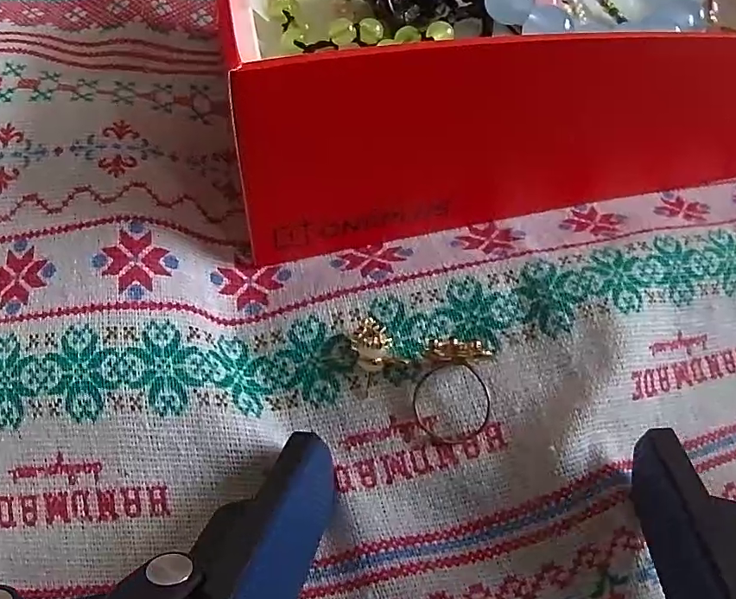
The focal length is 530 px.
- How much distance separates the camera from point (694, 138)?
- Close to 14.7 centimetres.
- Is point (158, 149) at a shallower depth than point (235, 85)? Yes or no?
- No.
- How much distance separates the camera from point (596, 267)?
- It's about 14.4 centimetres away.
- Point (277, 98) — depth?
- About 10.9 centimetres.
